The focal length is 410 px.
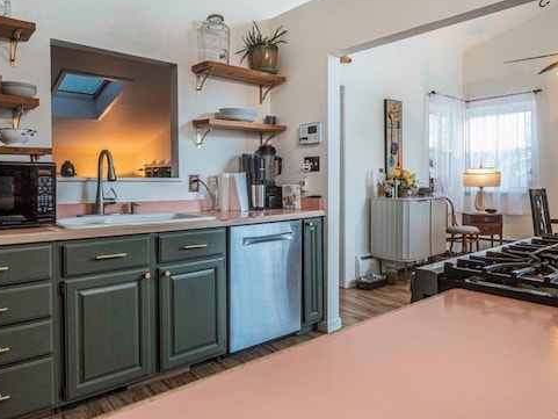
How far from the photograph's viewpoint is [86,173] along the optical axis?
492cm

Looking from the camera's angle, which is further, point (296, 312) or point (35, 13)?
point (296, 312)

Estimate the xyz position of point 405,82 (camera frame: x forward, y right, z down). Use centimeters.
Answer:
(497, 154, -154)

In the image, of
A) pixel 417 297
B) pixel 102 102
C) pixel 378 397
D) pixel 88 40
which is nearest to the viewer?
pixel 378 397

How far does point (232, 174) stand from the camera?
298 centimetres

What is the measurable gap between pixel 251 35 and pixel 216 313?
2.17 meters

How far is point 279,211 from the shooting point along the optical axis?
2871 mm

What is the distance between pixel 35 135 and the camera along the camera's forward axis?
2.29 metres

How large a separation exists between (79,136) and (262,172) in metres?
2.78

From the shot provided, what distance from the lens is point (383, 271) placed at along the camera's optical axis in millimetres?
4732

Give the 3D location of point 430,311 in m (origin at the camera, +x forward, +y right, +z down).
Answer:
(0.84, 0.31, 0.21)

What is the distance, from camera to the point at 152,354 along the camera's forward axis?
2.17 meters

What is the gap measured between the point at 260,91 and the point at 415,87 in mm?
2653

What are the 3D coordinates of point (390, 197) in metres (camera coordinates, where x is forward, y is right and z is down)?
(4.56, 1.23, -0.13)

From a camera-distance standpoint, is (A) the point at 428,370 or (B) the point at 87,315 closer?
(A) the point at 428,370

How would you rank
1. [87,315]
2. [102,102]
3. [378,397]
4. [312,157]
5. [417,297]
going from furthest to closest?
[102,102], [312,157], [87,315], [417,297], [378,397]

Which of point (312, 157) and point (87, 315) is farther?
point (312, 157)

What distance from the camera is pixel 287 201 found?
3.13 m

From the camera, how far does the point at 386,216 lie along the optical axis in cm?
442

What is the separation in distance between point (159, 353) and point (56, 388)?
0.49m

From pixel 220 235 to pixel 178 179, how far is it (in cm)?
73

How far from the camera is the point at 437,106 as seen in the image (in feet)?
18.0

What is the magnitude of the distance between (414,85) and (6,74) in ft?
14.4
